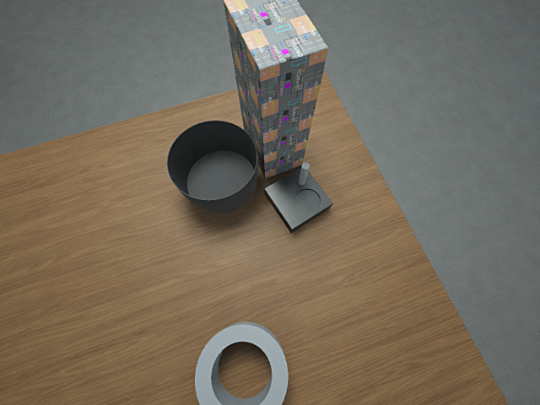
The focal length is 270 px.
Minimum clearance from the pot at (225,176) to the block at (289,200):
15 mm
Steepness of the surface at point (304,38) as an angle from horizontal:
0°
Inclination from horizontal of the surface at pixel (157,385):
0°
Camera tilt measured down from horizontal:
70°
